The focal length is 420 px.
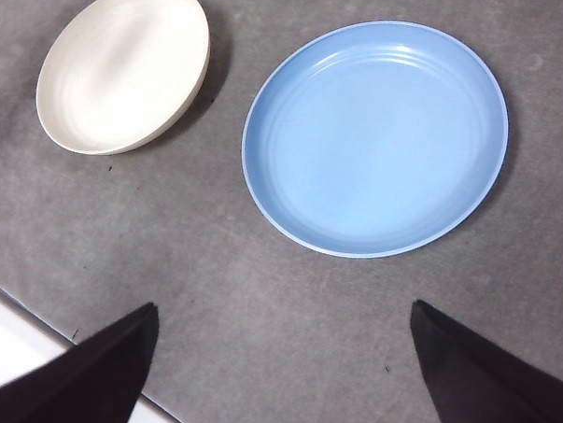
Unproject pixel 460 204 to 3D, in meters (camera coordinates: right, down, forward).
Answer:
(0.125, -0.005, 0.294)

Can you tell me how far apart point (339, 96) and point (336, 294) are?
170 millimetres

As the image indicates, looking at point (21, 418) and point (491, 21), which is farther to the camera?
point (491, 21)

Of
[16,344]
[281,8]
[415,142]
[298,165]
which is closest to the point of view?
[415,142]

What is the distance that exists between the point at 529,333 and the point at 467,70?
19.5cm

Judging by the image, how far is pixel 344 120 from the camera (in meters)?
0.357

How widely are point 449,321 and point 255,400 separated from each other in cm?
23.8

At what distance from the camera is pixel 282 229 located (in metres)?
0.324

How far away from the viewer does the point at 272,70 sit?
15.80 inches

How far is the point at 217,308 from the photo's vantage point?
34.0 cm

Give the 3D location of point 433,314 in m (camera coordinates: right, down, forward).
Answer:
(0.040, 0.027, 0.110)

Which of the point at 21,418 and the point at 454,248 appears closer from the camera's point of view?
the point at 21,418

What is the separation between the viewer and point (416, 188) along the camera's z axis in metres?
0.320

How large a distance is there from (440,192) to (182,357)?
0.236 metres

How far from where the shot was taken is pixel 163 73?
0.432 meters

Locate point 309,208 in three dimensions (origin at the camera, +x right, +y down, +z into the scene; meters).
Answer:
(0.023, -0.002, 0.339)

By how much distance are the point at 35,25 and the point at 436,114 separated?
0.501m

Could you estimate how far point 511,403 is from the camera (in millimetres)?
76

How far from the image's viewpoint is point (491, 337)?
27.7 centimetres

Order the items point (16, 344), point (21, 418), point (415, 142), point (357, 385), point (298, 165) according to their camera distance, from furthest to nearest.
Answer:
point (16, 344) > point (298, 165) > point (415, 142) > point (357, 385) > point (21, 418)

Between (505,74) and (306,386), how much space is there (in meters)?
0.284

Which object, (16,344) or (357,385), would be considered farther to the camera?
(16,344)

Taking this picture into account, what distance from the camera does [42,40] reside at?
520mm
